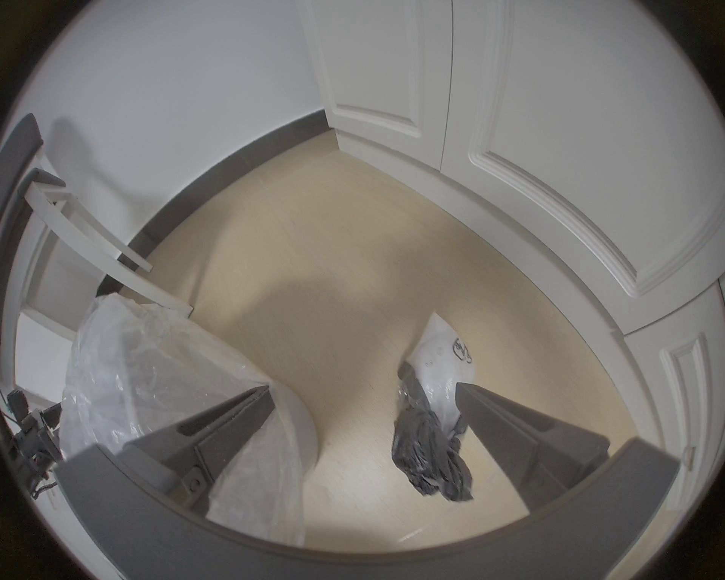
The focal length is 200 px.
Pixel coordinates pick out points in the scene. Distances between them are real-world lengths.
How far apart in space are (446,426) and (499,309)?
0.653 ft

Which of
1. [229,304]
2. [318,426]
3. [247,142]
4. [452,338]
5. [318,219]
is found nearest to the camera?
[452,338]

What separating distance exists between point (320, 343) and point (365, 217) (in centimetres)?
26.3

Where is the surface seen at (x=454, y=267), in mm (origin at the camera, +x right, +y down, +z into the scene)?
(157, -40, 312)

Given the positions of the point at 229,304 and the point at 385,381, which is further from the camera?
the point at 229,304

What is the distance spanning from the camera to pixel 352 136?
437 mm

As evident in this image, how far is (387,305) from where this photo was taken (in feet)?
0.985

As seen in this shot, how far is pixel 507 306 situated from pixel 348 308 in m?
0.258

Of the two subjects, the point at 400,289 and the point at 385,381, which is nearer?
the point at 385,381

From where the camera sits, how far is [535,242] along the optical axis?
227 mm

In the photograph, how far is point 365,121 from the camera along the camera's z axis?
342 millimetres

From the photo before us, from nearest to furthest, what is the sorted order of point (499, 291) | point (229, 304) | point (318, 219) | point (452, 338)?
point (452, 338) < point (499, 291) < point (229, 304) < point (318, 219)

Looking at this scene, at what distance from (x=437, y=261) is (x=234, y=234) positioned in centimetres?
47.9

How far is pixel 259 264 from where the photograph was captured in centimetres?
37.3

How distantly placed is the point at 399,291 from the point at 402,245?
0.303 ft

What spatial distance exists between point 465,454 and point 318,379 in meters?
0.231

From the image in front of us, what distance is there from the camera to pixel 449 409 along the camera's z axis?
17.2 centimetres

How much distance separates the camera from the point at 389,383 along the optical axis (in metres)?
0.250

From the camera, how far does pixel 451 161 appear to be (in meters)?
0.262

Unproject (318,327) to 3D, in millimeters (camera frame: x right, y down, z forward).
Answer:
(-68, 56, 299)

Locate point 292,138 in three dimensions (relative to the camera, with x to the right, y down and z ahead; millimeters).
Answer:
(-259, -565, 582)

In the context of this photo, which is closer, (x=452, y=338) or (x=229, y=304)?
(x=452, y=338)

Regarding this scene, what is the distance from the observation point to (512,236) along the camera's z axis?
0.862 feet
